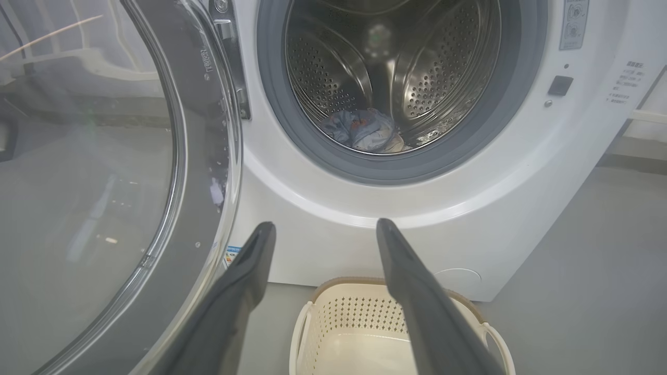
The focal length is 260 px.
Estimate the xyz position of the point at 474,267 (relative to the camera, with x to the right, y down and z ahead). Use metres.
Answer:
(0.252, 0.154, 0.452)

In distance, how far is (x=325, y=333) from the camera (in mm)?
459

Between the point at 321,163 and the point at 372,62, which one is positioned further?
the point at 372,62

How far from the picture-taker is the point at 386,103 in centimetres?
61.8

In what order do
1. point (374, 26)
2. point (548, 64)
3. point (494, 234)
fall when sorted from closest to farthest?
1. point (548, 64)
2. point (494, 234)
3. point (374, 26)

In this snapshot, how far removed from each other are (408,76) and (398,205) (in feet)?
1.148

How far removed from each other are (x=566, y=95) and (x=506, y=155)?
0.094 m

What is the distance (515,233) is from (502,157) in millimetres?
139

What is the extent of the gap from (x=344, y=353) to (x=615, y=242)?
0.798 meters

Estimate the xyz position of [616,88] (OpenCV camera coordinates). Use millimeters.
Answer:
(307, -100, 260)

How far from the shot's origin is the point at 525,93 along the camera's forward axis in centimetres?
28.8

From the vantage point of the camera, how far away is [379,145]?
503mm

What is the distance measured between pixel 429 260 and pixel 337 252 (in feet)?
0.532

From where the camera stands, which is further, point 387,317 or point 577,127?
point 387,317

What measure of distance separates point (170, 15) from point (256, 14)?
0.101m

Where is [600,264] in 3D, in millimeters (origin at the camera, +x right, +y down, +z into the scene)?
(669, 209, 609)

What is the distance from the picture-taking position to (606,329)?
0.475 meters

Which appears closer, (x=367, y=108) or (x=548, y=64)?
(x=548, y=64)

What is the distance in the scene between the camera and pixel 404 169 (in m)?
0.375

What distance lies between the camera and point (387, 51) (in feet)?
1.919

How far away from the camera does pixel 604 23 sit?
9.31 inches

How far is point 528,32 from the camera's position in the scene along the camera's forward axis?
252 millimetres

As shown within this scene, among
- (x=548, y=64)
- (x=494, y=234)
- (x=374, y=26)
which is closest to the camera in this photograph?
(x=548, y=64)
